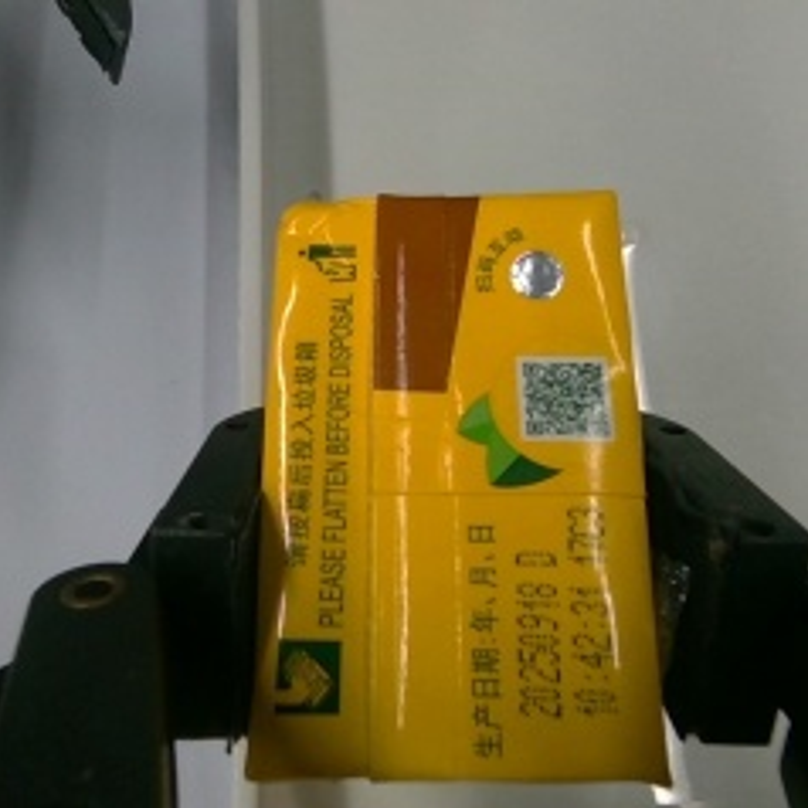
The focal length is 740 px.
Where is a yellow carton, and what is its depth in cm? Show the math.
Position in the image: (460, 653)
Endpoints: (266, 487), (643, 487)
Size in the image = 643 - 266 = 377 px
Real size ≈ 4.1 cm
Distance from the camera = focal length * real size / size in the image = 740 * 4.1 / 377 = 8.0 cm
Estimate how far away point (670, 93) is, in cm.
22.3
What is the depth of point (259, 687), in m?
0.076
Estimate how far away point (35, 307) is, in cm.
20.4
